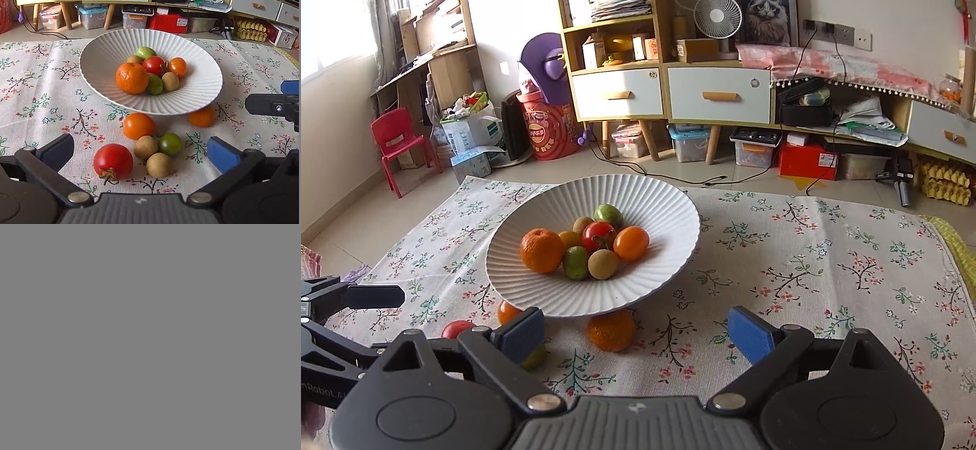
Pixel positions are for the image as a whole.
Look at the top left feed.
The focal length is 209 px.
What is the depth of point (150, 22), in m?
1.257
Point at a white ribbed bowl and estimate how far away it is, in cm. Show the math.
Pixel: (102, 54)
Opposite edges: (79, 56), (221, 87)
Size in the image = √((221 - 79)² + (87 - 56)²) = 145 px
Actual size ≈ 20.3 cm
Distance from the camera = focal length × actual size / size in the image = 209 × 20.3 / 145 = 29.3 cm
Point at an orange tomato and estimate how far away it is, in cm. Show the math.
Pixel: (138, 126)
Opposite edges: (122, 126), (156, 126)
Size in the image = 156 - 122 = 34 px
Actual size ≈ 3.8 cm
Distance from the camera = focal length × actual size / size in the image = 209 × 3.8 / 34 = 23.4 cm
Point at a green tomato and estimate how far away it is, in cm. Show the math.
Pixel: (170, 144)
Opposite edges: (159, 138), (181, 149)
Size in the image = √((181 - 159)² + (149 - 138)²) = 25 px
Actual size ≈ 2.7 cm
Distance from the camera = focal length × actual size / size in the image = 209 × 2.7 / 25 = 22.6 cm
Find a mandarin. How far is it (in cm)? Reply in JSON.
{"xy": [202, 116], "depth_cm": 25.3}
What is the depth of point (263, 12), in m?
1.239
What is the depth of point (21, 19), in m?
0.988
